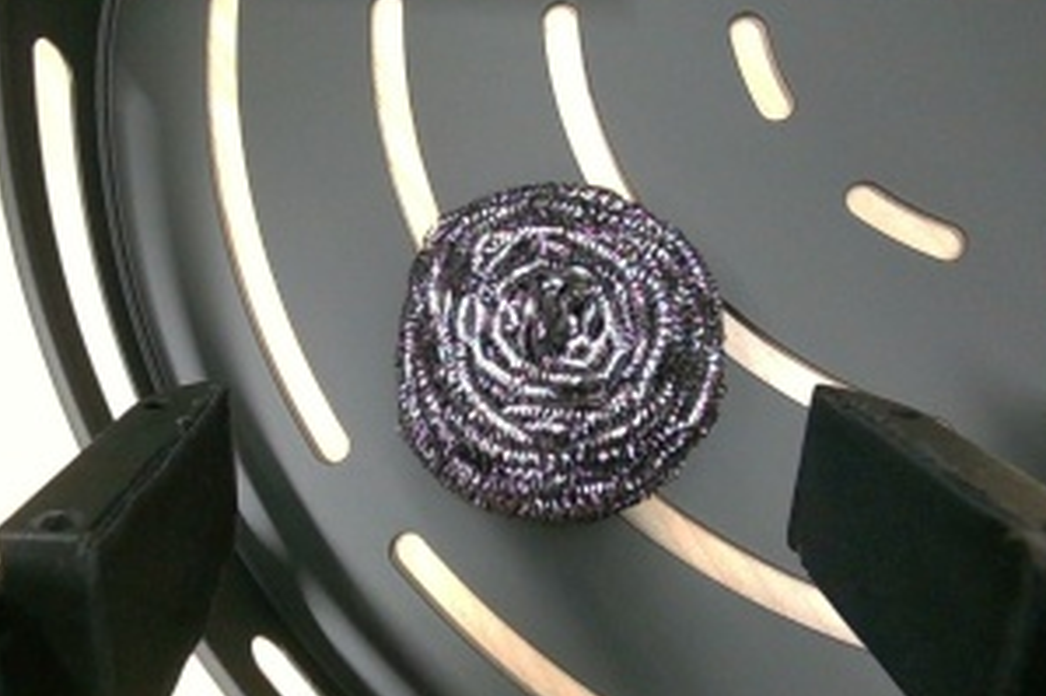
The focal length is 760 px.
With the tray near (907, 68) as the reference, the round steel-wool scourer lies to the left in the picture.
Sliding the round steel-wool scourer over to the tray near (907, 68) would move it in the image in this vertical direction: up.
